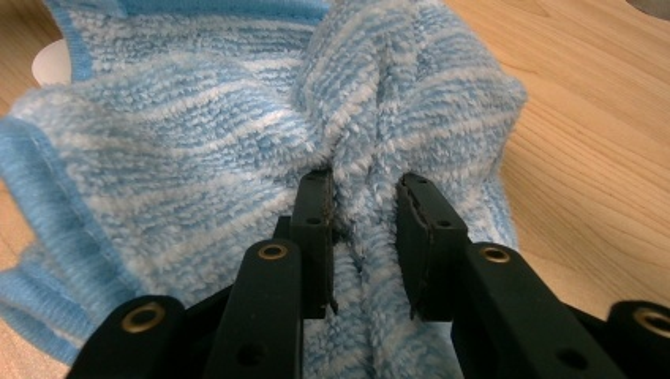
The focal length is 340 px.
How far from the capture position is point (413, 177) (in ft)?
0.33

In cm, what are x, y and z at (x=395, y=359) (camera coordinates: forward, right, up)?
(7.9, 1.4, -3.9)

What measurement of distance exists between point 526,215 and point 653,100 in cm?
12.3

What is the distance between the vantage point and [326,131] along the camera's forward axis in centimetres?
10.7

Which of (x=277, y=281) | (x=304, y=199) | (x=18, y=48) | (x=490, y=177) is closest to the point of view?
(x=277, y=281)

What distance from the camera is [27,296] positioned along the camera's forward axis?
81 millimetres

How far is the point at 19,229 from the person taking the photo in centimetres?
11.1

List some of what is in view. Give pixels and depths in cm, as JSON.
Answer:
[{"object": "blue cloth", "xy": [196, 142], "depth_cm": 11.3}]

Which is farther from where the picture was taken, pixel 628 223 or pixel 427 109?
pixel 628 223

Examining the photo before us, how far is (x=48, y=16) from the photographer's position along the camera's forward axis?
16.6 cm

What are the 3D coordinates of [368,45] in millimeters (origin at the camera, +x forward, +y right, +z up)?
(113, 11, 48)

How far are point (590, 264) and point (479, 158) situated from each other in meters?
0.06

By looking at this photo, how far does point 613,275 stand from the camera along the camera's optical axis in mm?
129

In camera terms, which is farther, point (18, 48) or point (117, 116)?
point (18, 48)

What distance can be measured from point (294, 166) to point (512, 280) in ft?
0.23

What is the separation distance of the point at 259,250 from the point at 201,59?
9.8cm

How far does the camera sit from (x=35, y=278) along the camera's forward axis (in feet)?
0.27

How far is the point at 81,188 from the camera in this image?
0.09m
